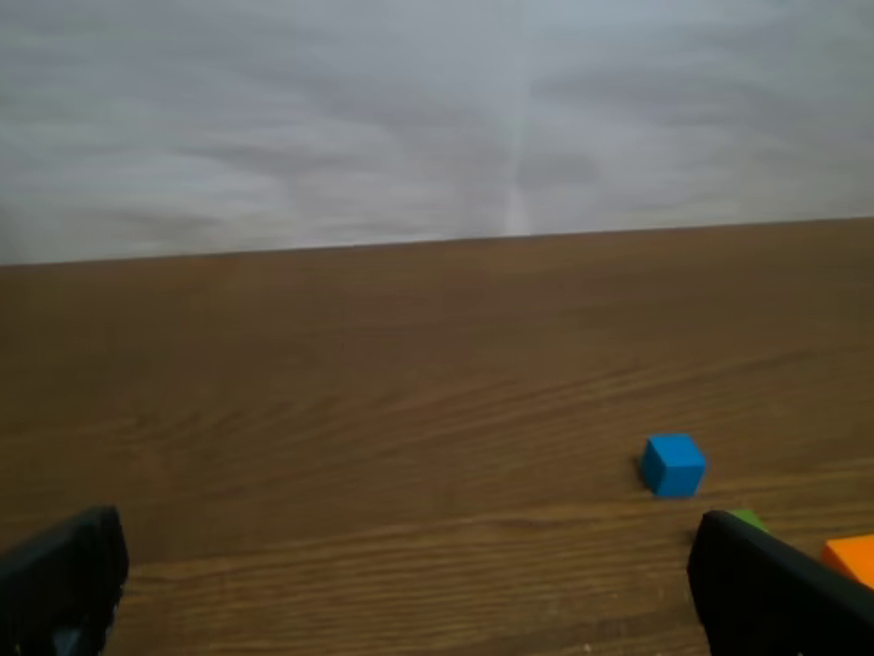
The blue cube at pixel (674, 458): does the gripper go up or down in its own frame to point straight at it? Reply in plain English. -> In the gripper frame, pointing straight at the blue cube at pixel (674, 458) requires the gripper to move down.
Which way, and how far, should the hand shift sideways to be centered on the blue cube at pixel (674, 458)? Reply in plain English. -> In the left-right direction, the blue cube at pixel (674, 458) is displaced from the claw by 6.0 inches to the right.
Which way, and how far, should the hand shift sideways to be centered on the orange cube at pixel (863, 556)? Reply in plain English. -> In the left-right direction, the orange cube at pixel (863, 556) is displaced from the claw by 7.2 inches to the right.
